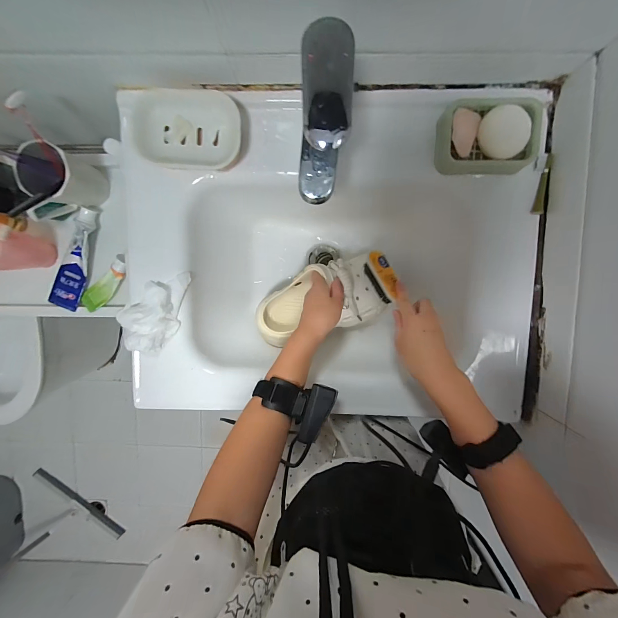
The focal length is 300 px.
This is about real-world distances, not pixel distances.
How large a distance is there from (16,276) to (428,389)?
809 mm

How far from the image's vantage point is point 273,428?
345mm

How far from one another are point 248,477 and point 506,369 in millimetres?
407

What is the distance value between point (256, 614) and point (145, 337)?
0.35 m

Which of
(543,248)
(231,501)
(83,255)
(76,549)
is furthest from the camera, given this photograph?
(76,549)

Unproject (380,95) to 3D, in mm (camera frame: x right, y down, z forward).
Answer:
(100, -299, 420)

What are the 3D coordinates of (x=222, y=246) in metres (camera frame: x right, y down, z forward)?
(-0.149, -0.107, 0.515)

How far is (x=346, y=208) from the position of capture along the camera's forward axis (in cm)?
54.5

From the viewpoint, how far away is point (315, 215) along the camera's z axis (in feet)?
1.83

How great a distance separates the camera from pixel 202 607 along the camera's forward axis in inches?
8.68

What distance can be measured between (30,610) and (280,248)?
1.73 metres

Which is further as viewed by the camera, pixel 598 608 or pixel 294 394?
pixel 294 394

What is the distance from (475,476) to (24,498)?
6.333 ft

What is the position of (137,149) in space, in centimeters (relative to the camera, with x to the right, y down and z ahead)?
(-23.5, -21.8, 41.0)

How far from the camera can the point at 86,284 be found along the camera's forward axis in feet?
1.88

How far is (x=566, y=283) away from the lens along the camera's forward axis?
1.269 ft

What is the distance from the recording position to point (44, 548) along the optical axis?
1230 mm

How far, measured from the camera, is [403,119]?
1.419 feet

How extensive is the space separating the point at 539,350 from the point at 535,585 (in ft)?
0.91

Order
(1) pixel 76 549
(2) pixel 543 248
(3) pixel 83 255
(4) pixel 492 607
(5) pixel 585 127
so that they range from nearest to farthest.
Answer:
(4) pixel 492 607 < (5) pixel 585 127 < (2) pixel 543 248 < (3) pixel 83 255 < (1) pixel 76 549

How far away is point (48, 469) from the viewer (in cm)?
137.3

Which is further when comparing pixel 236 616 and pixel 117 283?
pixel 117 283

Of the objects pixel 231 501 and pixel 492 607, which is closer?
pixel 492 607
